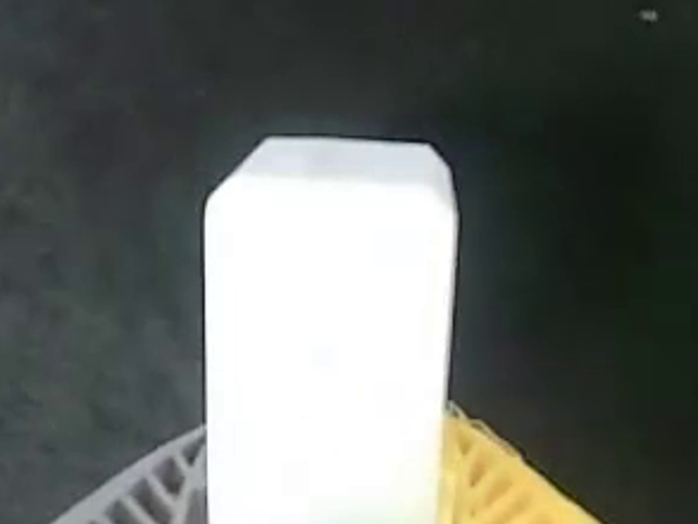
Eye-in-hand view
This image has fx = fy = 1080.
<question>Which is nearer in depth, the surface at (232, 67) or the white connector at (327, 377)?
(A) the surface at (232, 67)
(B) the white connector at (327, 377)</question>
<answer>B</answer>
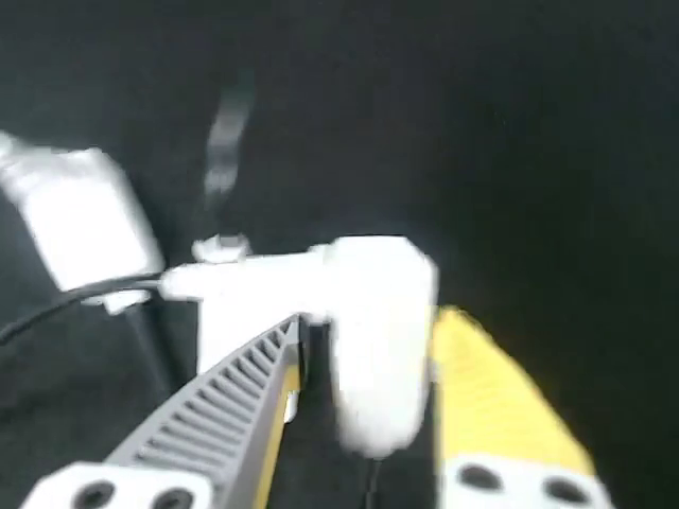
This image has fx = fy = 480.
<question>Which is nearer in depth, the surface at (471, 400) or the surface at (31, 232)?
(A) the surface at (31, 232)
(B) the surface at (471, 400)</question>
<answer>B</answer>
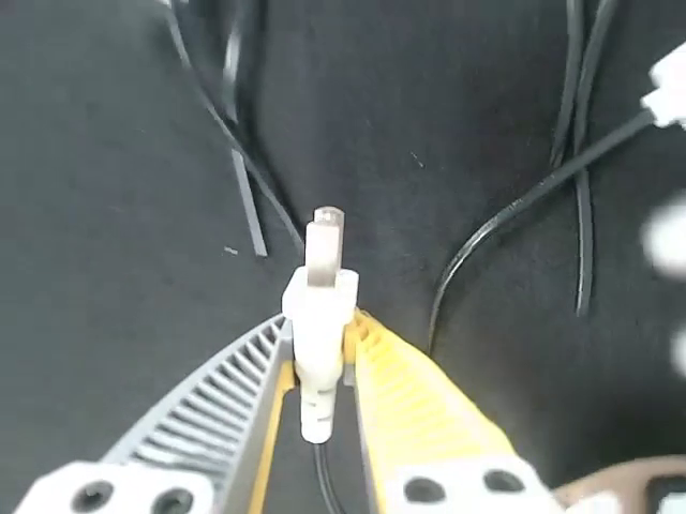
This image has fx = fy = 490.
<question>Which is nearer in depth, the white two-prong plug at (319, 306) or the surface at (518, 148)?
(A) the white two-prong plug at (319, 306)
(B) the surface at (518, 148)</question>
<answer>A</answer>
